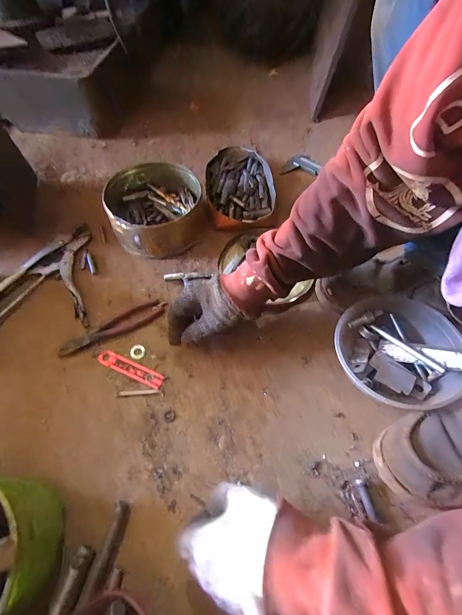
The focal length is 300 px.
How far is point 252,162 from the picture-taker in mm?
732

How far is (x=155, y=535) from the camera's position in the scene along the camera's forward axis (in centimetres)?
35.7

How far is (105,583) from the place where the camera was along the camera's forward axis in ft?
1.070

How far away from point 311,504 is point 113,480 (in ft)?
0.855

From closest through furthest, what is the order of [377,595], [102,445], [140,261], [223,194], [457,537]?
[377,595]
[457,537]
[102,445]
[140,261]
[223,194]

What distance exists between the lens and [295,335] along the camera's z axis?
50.6 cm

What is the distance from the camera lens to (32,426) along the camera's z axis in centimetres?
42.9

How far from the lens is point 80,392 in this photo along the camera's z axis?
45.3 centimetres

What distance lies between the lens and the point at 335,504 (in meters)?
0.377

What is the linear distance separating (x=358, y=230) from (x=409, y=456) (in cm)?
27.2

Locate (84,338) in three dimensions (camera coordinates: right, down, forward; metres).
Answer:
(-0.237, 0.051, 0.484)

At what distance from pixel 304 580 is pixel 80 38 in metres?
1.120

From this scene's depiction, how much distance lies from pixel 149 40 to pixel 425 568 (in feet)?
3.982

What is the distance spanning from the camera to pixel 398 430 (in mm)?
373

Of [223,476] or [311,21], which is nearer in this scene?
[223,476]

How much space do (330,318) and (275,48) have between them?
3.590ft

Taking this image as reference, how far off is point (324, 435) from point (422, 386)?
5.92 inches

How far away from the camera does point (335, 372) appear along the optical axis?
0.469 meters

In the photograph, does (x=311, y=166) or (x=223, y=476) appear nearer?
(x=223, y=476)

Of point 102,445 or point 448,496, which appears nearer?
point 448,496

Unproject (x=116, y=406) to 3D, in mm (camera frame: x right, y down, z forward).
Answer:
(-169, 147, 442)

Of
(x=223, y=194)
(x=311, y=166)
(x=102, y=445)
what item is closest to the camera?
(x=102, y=445)

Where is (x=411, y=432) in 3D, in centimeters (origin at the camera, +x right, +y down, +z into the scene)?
(22.2, 15.4, 36.7)
